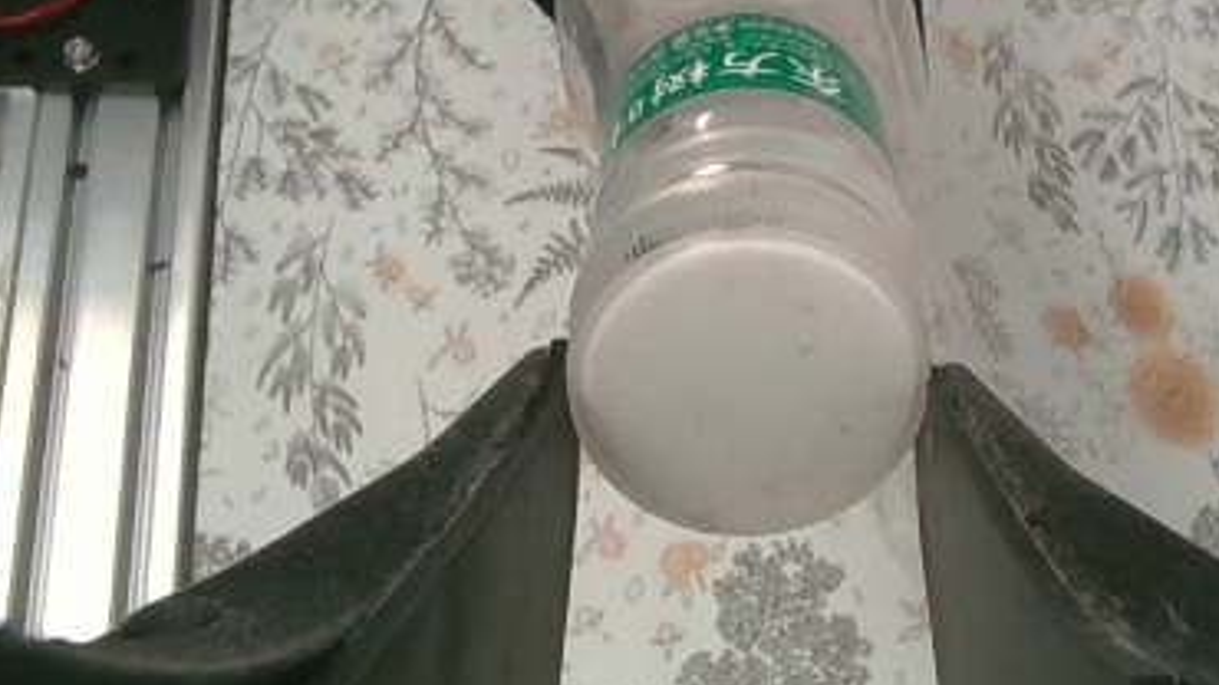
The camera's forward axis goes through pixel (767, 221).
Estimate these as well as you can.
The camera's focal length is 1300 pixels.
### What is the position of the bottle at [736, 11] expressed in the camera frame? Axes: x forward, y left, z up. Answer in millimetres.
186, 4, 30

